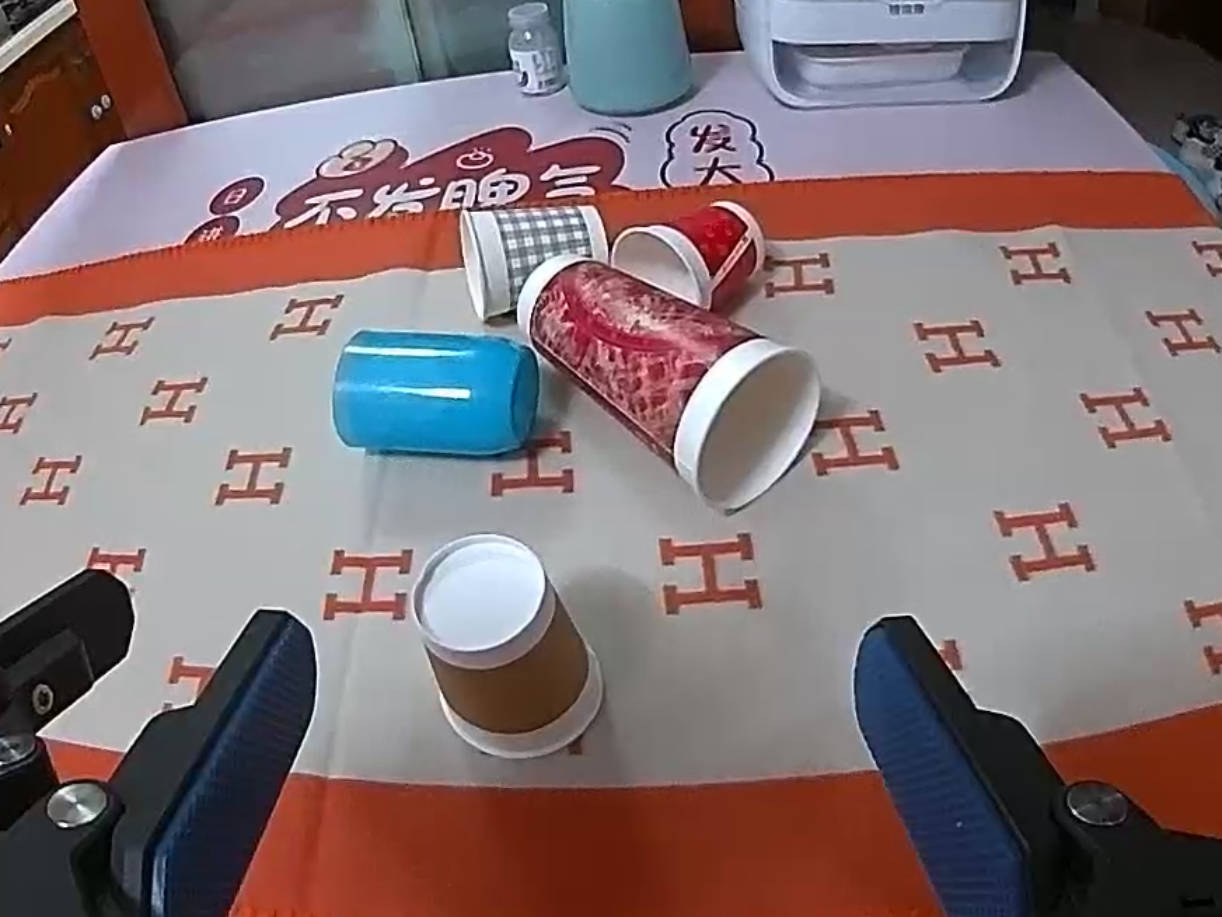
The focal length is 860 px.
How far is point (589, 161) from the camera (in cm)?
75.4
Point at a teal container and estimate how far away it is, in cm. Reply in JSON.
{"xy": [628, 59], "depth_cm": 76.2}
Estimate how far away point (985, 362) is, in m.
0.513
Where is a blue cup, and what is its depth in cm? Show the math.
Pixel: (409, 389)
Edges: (332, 388), (537, 398)
Size in the image = √((537 - 332)² + (398 - 388)²) = 205 px
True size ≈ 11.9 cm
Distance = focal length · true size / size in the image = 860 · 11.9 / 205 = 49.9 cm
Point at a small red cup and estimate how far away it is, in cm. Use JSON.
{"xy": [698, 255], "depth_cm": 52.8}
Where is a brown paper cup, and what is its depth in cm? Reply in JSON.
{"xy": [519, 679], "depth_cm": 34.2}
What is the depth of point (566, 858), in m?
0.342
